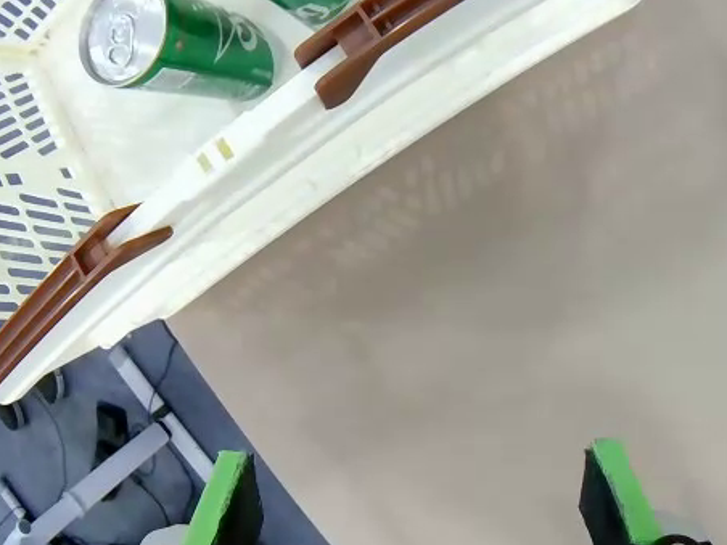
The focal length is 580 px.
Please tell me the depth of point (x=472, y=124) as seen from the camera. 32.8 centimeters
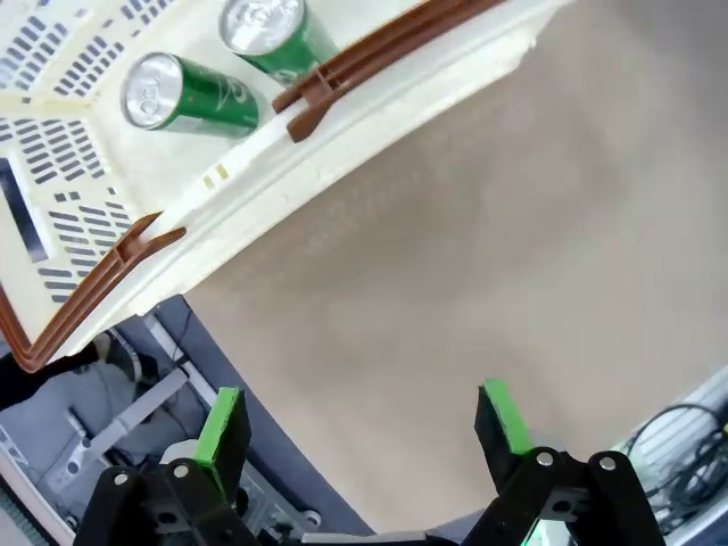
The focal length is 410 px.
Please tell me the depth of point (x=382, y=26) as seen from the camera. 12.4 centimeters
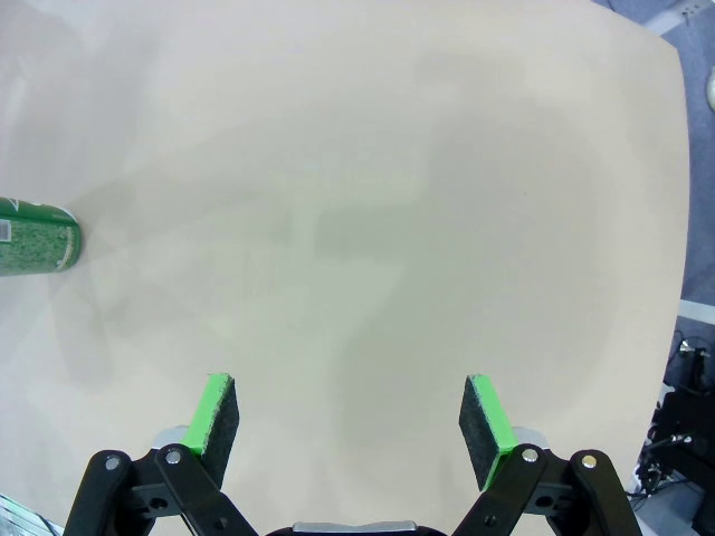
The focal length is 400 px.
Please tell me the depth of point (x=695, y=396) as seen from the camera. 112.6 centimeters
